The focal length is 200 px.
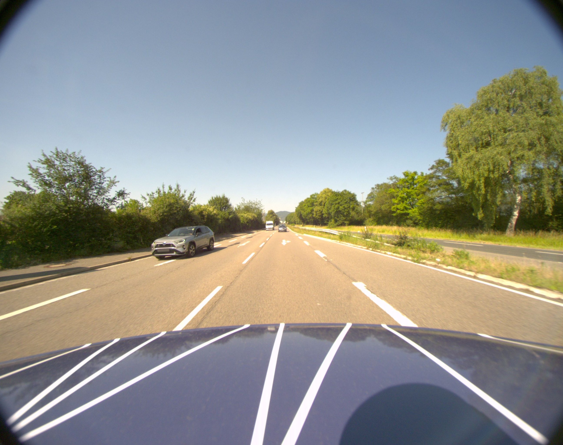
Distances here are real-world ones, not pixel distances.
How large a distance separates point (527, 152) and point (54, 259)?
30546mm

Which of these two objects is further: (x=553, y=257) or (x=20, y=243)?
(x=553, y=257)

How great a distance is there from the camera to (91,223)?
11.1 m

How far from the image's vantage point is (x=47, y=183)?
9.67m

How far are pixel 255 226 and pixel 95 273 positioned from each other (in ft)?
154

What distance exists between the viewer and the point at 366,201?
60.0 meters

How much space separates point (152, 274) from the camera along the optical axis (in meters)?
7.48

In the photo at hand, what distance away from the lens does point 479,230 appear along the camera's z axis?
88.5 feet

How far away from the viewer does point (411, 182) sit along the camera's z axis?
4130 cm

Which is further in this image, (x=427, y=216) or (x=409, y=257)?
(x=427, y=216)

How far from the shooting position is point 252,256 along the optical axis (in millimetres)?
10532

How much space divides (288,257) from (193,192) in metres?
14.9

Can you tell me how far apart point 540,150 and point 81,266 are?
29.2 metres

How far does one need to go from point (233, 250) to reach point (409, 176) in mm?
41408

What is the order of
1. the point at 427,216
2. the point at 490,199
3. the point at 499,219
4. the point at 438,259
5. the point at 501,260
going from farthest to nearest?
the point at 427,216 > the point at 499,219 > the point at 490,199 > the point at 501,260 > the point at 438,259

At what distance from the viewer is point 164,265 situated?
9.01m

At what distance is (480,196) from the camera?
55.6 feet

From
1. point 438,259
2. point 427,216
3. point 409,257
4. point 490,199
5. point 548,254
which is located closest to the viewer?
point 438,259

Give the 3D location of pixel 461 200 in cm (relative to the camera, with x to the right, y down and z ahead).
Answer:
(2482, -331, 2745)

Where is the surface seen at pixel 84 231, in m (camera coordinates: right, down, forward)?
(-10.78, 0.34, 10.74)

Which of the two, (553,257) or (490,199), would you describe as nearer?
(553,257)

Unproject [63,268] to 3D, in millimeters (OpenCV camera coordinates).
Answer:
(-9389, 1857, 8471)

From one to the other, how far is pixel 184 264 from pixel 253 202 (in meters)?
52.7
